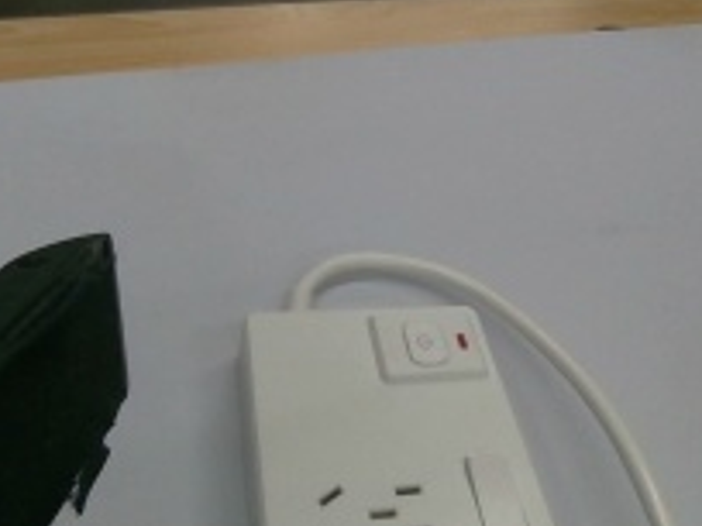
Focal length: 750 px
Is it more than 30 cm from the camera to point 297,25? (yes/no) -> yes
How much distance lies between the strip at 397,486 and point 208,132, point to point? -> 20.7 cm or so.
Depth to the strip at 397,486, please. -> It's roughly 22.2 cm from the lens.
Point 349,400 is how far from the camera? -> Point 349,400 sits about 24.0 cm away.
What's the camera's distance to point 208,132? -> Its depth is about 36.1 cm.
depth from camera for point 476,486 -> Somewhere near 22.5 cm.
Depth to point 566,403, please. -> Close to 28.3 cm.
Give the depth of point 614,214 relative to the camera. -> Point 614,214 sits about 36.8 cm away.
